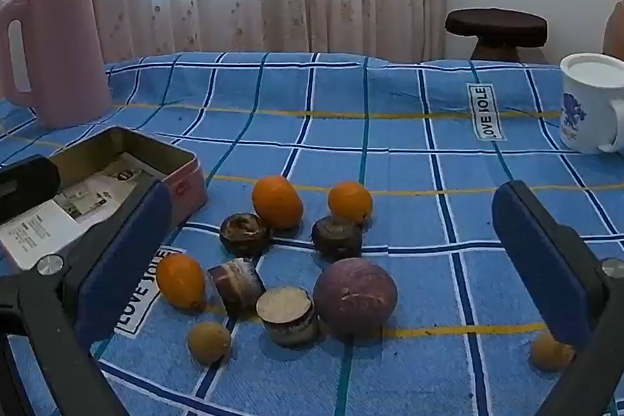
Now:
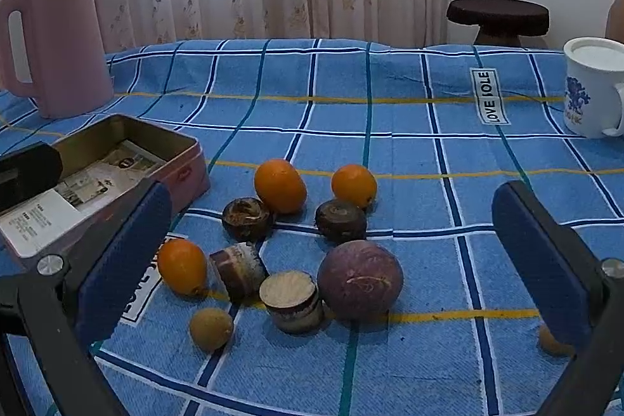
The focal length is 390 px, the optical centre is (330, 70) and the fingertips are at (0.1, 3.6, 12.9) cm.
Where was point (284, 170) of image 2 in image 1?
[281, 185]
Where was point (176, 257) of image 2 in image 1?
[175, 271]
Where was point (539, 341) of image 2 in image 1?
[530, 356]
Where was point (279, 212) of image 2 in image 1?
[276, 227]
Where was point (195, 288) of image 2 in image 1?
[193, 302]
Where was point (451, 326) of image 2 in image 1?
[444, 342]
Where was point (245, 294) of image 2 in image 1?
[242, 308]
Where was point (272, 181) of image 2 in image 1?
[269, 196]
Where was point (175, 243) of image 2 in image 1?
[173, 258]
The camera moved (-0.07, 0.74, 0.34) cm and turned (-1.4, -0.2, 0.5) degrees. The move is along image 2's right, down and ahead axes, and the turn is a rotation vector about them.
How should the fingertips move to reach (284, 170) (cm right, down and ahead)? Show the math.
Match in image 1: (281, 185)
Lens distortion: small
Corrected for the turn = (281, 185) rotated by (1.4, 0.2, -0.5) degrees = (284, 175)
Parallax in y = 175 − 170 = 5 px, too small to triangulate
Depth by eye ≈ 30.4 cm
Right of the camera ≈ -3.7 cm
Down from the camera ≈ 8.0 cm
Offset = (right, down, depth) − fingertips = (-3.7, 8.0, 30.4) − (0.1, 3.6, 12.9) = (-3.8, 4.4, 17.5) cm
Would closing now pinch that exact spot? no
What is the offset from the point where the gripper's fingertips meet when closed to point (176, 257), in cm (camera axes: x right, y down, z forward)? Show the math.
Match in image 1: (175, 271)
Lens distortion: too large to triangulate
Depth by eye ≈ 22.1 cm
Right of the camera ≈ -10.1 cm
Down from the camera ≈ 12.3 cm
Offset = (right, down, depth) − fingertips = (-10.1, 12.3, 22.1) − (0.1, 3.6, 12.9) = (-10.2, 8.7, 9.2) cm
Would closing now pinch that exact spot? no
